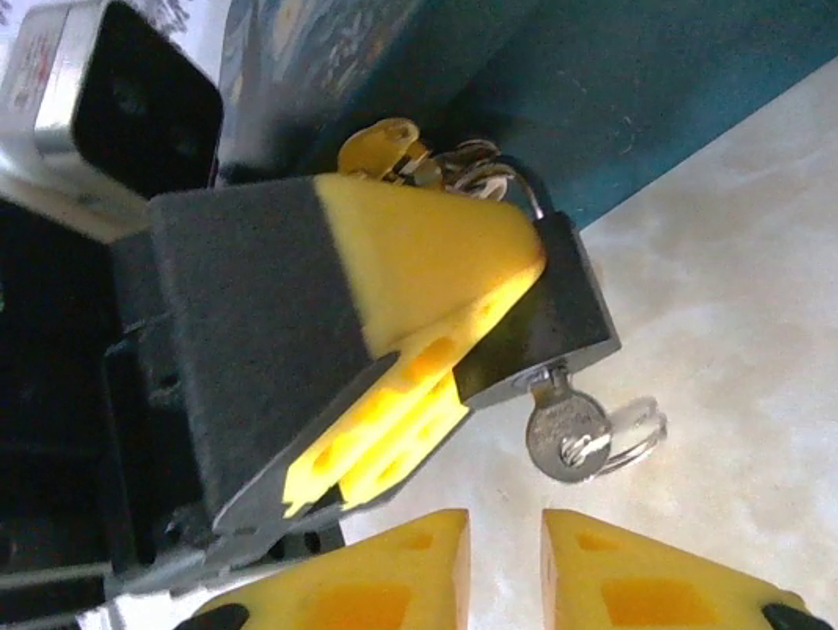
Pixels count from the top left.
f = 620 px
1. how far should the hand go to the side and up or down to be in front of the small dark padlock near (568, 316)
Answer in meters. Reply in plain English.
The offset is 0.011 metres to the right and 0.023 metres up.
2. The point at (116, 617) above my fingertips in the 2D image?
No.
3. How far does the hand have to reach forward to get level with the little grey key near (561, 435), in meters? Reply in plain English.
Roughly 0.019 metres ahead of the tips.
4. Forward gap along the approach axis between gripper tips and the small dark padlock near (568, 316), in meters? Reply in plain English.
0.030 metres from the fingertips.
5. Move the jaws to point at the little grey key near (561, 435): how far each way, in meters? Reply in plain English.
About 0.010 metres to the right and 0.005 metres up.
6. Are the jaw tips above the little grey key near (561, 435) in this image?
No.
